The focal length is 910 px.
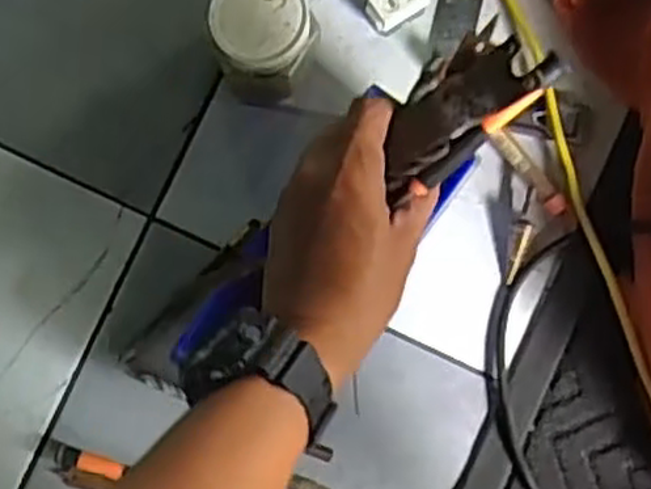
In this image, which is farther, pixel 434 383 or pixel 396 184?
pixel 434 383

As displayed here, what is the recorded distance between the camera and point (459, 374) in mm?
633

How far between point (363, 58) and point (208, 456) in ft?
1.252

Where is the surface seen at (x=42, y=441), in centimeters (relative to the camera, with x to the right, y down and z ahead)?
(-20.2, 14.0, 63.6)

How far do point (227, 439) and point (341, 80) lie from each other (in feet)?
1.168

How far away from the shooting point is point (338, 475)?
2.052ft

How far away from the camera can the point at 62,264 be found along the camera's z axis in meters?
0.654

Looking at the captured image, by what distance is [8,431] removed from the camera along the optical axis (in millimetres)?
639

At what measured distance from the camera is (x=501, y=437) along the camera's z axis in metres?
0.625

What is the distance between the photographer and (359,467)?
628 mm

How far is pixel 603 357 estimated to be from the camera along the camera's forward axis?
2.052 feet

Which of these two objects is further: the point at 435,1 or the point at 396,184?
the point at 435,1

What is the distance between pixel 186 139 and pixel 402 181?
0.235m

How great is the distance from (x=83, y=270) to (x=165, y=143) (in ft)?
0.363

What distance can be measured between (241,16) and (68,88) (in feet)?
0.533

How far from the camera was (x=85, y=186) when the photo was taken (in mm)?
659

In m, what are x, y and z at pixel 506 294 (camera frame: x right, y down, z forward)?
(0.124, 0.035, 0.638)

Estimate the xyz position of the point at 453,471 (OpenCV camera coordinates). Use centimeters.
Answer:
(8.7, 15.5, 62.5)

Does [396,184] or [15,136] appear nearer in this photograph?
[396,184]

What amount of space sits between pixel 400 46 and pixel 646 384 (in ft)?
0.932

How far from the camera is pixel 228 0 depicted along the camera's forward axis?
584 millimetres
